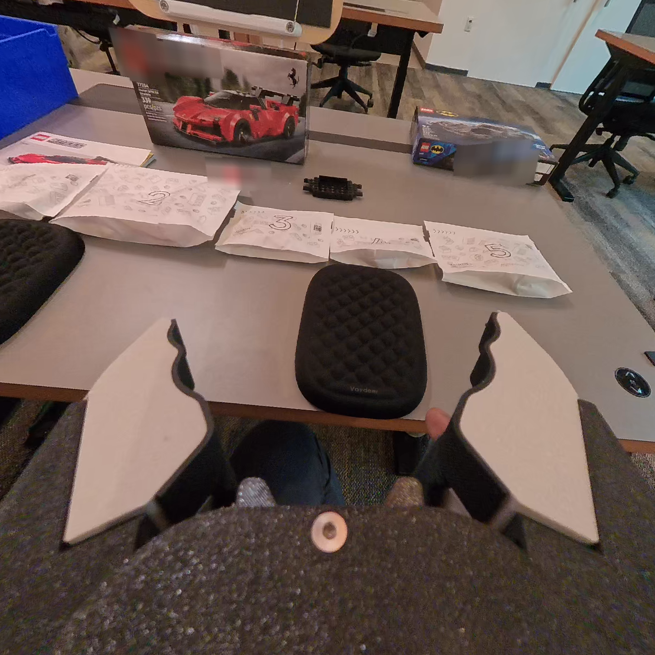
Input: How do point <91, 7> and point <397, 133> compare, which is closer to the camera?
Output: Point <397, 133>
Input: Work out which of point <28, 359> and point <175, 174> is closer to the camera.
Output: Point <28, 359>
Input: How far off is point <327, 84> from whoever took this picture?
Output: 256.3 centimeters
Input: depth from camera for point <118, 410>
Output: 7.7 centimeters
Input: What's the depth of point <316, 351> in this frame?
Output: 27.7 centimeters
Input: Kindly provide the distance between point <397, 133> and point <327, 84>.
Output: 253.1 centimeters
